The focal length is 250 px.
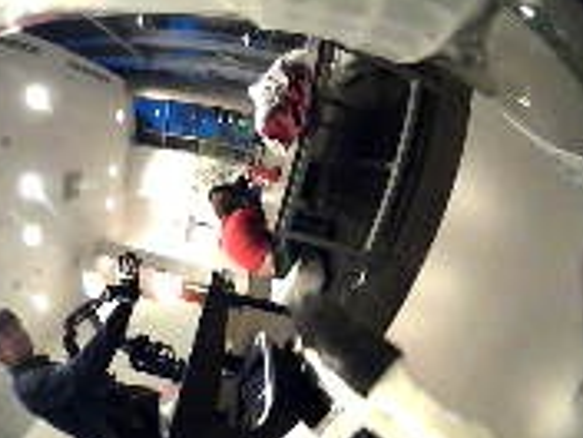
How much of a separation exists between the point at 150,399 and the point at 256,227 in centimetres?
133.9

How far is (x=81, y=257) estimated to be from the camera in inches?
162.83

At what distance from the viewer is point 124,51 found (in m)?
3.603

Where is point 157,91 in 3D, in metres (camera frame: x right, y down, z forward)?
(-2.687, -2.922, 4.743)

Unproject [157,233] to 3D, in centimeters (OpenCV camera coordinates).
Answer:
(-329.6, 30.1, 567.2)

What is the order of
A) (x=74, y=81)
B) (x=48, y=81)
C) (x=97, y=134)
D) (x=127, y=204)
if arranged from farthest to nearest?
1. (x=127, y=204)
2. (x=97, y=134)
3. (x=74, y=81)
4. (x=48, y=81)

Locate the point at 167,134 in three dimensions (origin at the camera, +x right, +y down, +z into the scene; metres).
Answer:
(-2.931, -2.220, 5.684)

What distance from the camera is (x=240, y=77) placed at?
4.649 m

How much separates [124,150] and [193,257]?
126.87 inches

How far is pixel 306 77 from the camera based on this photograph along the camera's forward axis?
1190 millimetres

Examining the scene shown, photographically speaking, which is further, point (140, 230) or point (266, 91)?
point (140, 230)

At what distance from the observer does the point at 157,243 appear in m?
5.665

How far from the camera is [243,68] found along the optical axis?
4.338m

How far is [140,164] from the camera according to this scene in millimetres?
5594

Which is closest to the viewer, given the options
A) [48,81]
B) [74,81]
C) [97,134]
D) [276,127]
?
[276,127]

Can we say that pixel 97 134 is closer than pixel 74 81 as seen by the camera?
No

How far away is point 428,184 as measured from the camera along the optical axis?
3.899 feet

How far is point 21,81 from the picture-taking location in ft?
6.395

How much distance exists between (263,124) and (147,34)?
4.079 meters

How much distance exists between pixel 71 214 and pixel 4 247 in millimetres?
1645

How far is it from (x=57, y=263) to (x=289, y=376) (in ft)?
17.121

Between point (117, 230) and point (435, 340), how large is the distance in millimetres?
6993

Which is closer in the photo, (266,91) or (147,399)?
(147,399)
